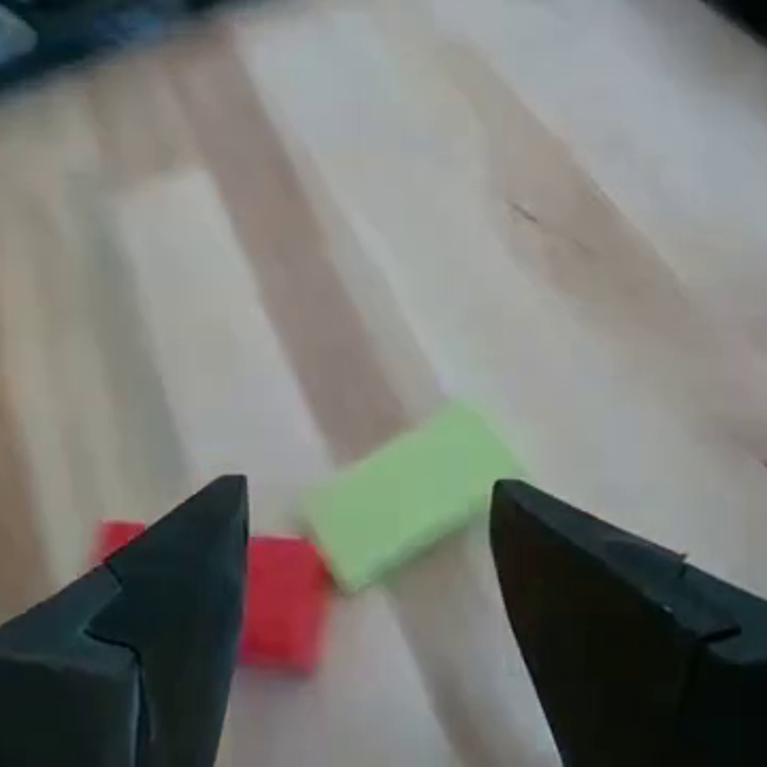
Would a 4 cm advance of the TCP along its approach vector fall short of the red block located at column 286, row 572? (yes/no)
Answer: Yes
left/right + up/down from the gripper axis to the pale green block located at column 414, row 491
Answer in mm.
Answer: It's 21 mm to the right and 43 mm down.
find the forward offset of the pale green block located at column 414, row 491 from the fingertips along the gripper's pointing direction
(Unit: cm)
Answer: 8.1 cm.
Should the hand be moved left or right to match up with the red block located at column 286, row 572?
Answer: Looks like left.
